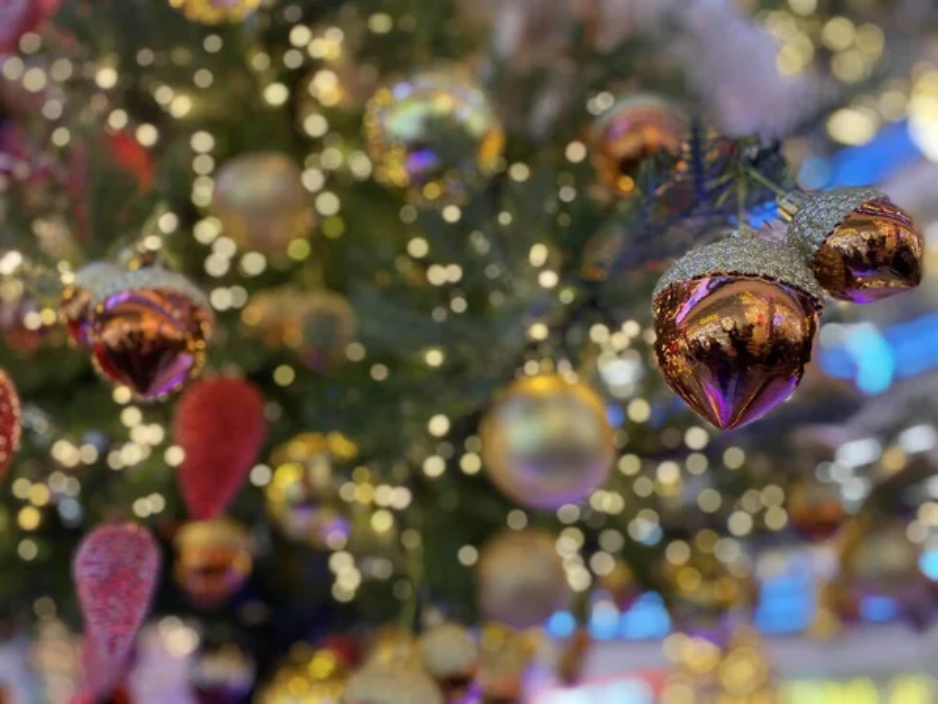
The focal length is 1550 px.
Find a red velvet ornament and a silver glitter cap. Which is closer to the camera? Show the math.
Red velvet ornament: at (113, 596), depth ≈ 96.2 cm
Silver glitter cap: at (744, 265), depth ≈ 70.9 cm
Compare the depths: 70.9 < 96.2
Answer: silver glitter cap
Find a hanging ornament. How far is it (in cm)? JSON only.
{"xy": [740, 329], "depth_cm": 70.5}
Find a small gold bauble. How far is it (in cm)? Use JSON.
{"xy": [433, 135], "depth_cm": 112.5}
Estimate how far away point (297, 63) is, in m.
1.342
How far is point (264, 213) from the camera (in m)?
1.205
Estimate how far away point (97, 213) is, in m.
1.085
